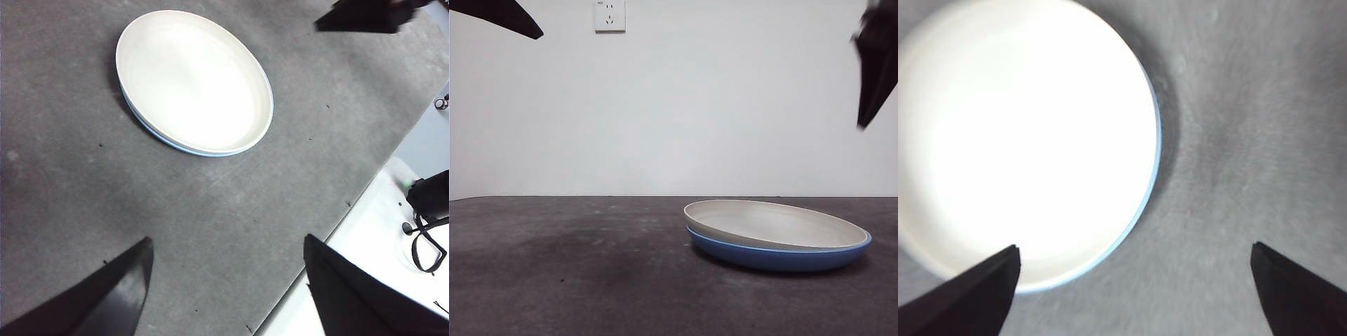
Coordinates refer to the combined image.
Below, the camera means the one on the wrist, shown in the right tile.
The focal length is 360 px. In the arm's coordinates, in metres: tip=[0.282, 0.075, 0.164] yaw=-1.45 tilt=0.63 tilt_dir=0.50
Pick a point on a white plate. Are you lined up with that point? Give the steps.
White plate: at (1012, 132)
Spot straight below the gripper: (1186, 249)
Error right in the picture ≈ -0.126 m
Error up in the picture ≈ 0.084 m
Picture right, in the arm's axes = (cos(yaw), sin(yaw)) = (cos(-1.45), sin(-1.45)) = (0.121, -0.993)
Picture up, in the arm's axes = (-sin(yaw), cos(yaw)) = (0.993, 0.121)
Move = error right × picture right + error up × picture up = -0.126 × (0.121, -0.993) + 0.084 × (0.993, 0.121) = (0.068, 0.135) m
Goal = tip + move = (0.282, 0.075) + (0.068, 0.135) = (0.350, 0.210) m
Distance to move = √(0.068² + 0.135²) = 0.151 m
Lined up (within 0.02 m)? 0.151 ≥ 0.02, so no
